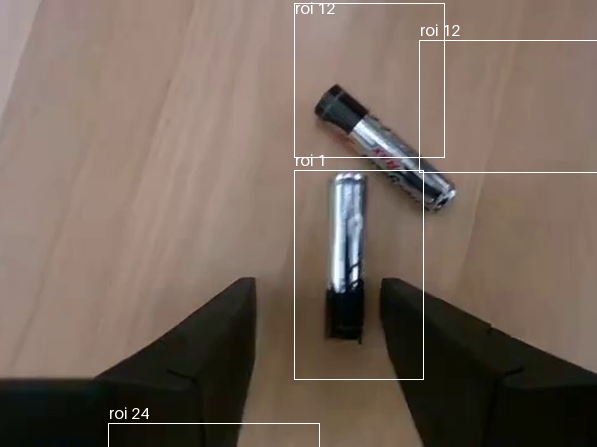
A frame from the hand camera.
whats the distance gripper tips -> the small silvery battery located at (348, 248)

1.6 centimeters

